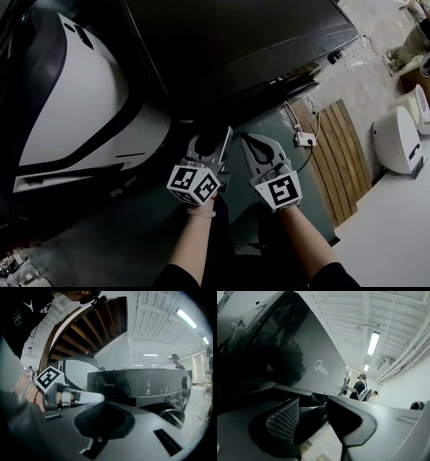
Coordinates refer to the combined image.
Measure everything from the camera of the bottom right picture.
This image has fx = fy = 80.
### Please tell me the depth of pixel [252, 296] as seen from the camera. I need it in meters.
0.57

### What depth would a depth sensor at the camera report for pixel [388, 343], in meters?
2.15

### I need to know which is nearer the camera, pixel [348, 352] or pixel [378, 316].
pixel [378, 316]

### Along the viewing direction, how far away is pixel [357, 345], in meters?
3.33

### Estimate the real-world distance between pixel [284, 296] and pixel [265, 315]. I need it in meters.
0.03

